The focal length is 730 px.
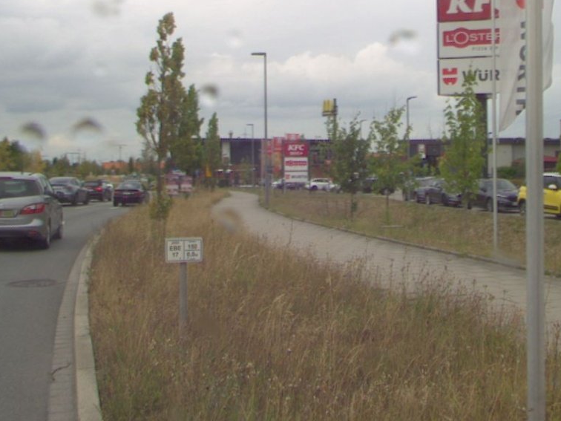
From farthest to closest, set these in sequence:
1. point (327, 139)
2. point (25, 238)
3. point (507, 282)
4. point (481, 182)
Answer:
point (327, 139)
point (481, 182)
point (25, 238)
point (507, 282)

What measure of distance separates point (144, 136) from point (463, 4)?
57802mm

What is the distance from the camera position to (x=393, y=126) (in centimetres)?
2933

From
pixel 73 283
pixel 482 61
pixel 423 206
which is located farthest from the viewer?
pixel 482 61

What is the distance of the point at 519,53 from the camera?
1828 cm

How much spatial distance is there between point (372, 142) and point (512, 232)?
1228 centimetres

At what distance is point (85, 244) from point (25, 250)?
1766 mm

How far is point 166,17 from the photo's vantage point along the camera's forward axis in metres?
19.2

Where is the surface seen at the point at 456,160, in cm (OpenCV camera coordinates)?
(526, -147, 2170)

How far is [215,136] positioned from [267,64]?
2883cm

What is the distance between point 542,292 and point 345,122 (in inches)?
1418

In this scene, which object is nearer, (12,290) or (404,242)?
(12,290)

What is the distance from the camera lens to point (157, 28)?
742 inches

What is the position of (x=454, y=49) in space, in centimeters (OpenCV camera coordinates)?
(1706, -1524, 7062)

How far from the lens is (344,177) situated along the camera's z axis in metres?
36.7

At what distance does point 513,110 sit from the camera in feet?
61.2

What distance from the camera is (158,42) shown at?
62.8 feet

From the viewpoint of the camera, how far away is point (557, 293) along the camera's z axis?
322 inches

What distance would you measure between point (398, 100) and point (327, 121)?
14027mm

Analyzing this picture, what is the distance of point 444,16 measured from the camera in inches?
2780

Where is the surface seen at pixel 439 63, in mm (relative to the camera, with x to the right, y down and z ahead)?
(15663, -13949, 70946)

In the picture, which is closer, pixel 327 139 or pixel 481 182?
pixel 481 182

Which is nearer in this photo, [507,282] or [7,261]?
[507,282]
